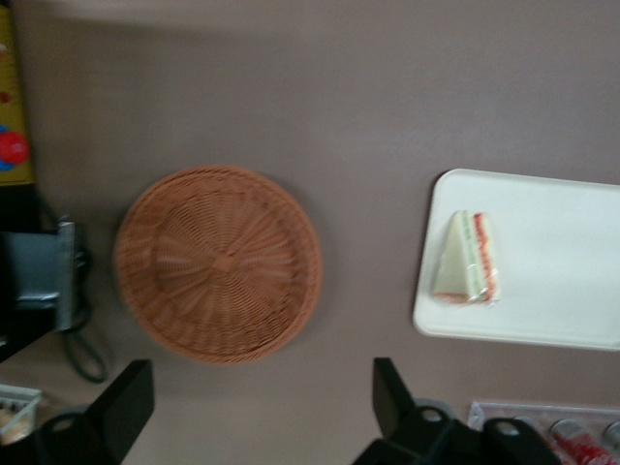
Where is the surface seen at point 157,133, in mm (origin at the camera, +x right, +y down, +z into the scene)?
(-228, -153, 549)

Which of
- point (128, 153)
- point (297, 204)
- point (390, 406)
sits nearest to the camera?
point (390, 406)

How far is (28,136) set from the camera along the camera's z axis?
1.790ft

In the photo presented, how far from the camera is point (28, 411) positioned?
0.611 m

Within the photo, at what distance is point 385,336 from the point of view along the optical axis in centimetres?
62.0

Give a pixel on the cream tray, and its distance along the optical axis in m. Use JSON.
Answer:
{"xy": [557, 252], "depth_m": 0.590}

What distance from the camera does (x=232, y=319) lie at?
59.5 cm

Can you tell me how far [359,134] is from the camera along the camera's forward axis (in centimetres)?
55.3

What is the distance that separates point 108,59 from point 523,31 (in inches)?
23.10

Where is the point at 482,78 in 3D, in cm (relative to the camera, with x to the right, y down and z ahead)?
(24.5, -22.9, 53.8)

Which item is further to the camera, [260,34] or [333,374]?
[333,374]

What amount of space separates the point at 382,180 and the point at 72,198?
1.543 feet

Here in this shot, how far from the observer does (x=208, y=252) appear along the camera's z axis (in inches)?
22.45

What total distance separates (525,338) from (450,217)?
0.247 m

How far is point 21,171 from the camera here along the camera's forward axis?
523 mm

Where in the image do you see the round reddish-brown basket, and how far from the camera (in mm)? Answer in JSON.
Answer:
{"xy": [218, 263], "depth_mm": 573}

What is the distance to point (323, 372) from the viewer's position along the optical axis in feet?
2.073

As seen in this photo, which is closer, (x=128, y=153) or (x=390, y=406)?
(x=390, y=406)

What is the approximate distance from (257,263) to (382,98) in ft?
1.006

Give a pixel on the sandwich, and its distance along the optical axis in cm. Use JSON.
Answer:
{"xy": [466, 261], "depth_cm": 55.7}
